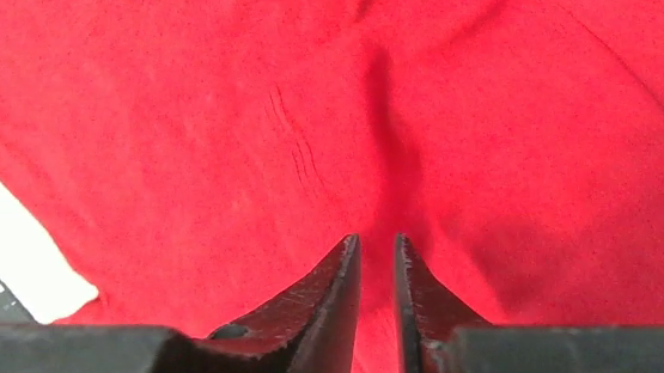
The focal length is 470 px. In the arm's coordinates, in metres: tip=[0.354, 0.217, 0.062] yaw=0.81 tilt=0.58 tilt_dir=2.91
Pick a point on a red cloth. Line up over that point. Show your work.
Red cloth: at (522, 87)
Going straight down, the gripper lands at: (412, 197)
Gap right in the image ≈ 0.038 m
Gap up in the image ≈ 0.046 m
Image right, in the arm's axes = (cos(yaw), sin(yaw)) = (cos(0.81), sin(0.81)) = (0.689, 0.724)
Image up, in the arm's axes = (-sin(yaw), cos(yaw)) = (-0.724, 0.689)
Move = gap right × image right + gap up × image up = 0.038 × (0.689, 0.724) + 0.046 × (-0.724, 0.689) = (-0.007, 0.059) m
New position = tip + move = (0.354, 0.217) + (-0.007, 0.059) = (0.347, 0.276) m
Distance to move = √((-0.007)² + 0.059²) = 0.059 m
Lined up already (within 0.02 m)? 0.059 ≥ 0.02, so no
